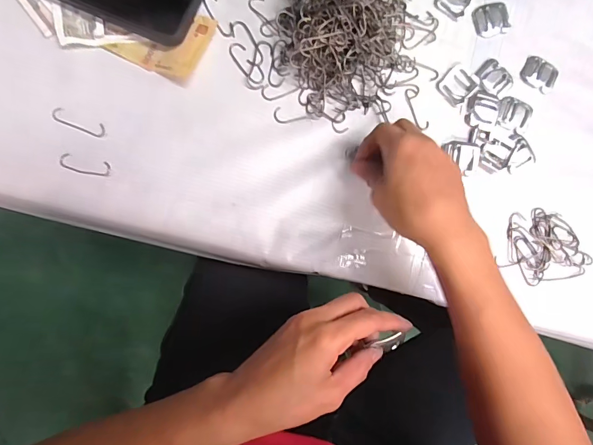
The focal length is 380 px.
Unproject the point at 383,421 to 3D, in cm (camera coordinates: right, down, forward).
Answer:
(9.3, 21.3, 38.3)

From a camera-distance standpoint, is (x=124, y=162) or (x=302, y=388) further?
(x=124, y=162)

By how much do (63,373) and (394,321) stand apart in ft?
3.687

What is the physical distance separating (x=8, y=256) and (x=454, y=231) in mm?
1279

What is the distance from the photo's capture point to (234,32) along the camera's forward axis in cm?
36.4

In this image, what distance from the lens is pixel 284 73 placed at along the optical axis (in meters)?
0.360

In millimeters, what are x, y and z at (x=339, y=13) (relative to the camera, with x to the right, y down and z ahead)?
(38, -176, 333)

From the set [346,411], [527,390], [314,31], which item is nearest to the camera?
[527,390]

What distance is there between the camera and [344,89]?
35.7 centimetres

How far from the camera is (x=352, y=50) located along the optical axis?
1.122ft

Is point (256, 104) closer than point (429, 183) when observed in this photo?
No

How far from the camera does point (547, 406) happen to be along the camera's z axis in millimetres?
216

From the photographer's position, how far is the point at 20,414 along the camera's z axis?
1.043 meters

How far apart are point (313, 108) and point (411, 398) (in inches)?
12.59

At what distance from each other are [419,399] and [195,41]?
1.382ft

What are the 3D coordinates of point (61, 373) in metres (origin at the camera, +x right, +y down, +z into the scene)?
(-0.632, 0.415, 1.078)

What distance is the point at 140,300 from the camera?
1104 mm

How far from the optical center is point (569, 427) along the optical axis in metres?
0.213

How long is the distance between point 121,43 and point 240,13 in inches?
4.20

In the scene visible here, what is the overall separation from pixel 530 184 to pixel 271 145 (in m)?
0.256

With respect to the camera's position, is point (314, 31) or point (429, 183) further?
point (314, 31)

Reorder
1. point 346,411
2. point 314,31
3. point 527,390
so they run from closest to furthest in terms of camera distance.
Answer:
point 527,390
point 314,31
point 346,411

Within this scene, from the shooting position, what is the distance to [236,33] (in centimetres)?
36.4
